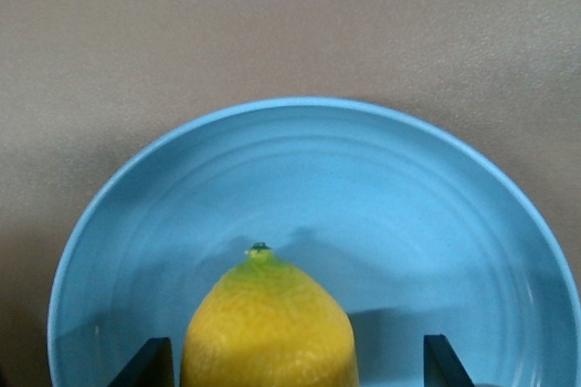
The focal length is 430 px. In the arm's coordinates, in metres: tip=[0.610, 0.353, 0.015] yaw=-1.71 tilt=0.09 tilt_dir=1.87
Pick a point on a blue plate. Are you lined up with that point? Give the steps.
Blue plate: pixel (424, 240)
Going straight down, the gripper lands at: (299, 342)
Gap right in the image ≈ 0.048 m
Gap up in the image ≈ 0.039 m
Image right, in the arm's axes = (cos(yaw), sin(yaw)) = (cos(-1.71), sin(-1.71)) = (-0.139, -0.990)
Image up, in the arm's axes = (-sin(yaw), cos(yaw)) = (0.990, -0.139)
Move = gap right × image right + gap up × image up = 0.048 × (-0.139, -0.990) + 0.039 × (0.990, -0.139) = (0.032, -0.053) m
New position = tip + move = (0.610, 0.353) + (0.032, -0.053) = (0.642, 0.300) m
Distance to move = √(0.032² + (-0.053)²) = 0.062 m
Lined up (within 0.02 m)? 0.062 ≥ 0.02, so no
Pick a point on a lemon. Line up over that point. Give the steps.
Lemon: pixel (270, 378)
Going straight down, the gripper lands at: (299, 342)
Gap right in the image ≈ -0.003 m
Gap up in the image ≈ 0.012 m (measured in the arm's xy plane; from this camera angle, the point appears below the landing spot)
Image right, in the arm's axes = (cos(yaw), sin(yaw)) = (cos(-1.71), sin(-1.71)) = (-0.139, -0.990)
Image up, in the arm's axes = (-sin(yaw), cos(yaw)) = (0.990, -0.139)
Move = gap right × image right + gap up × image up = -0.003 × (-0.139, -0.990) + 0.012 × (0.990, -0.139) = (0.012, 0.001) m
New position = tip + move = (0.610, 0.353) + (0.012, 0.001) = (0.622, 0.354) m
Distance to move = √(0.012² + 0.001²) = 0.012 m
Lined up before the move (within 0.02 m)? 0.012 < 0.02, so yes
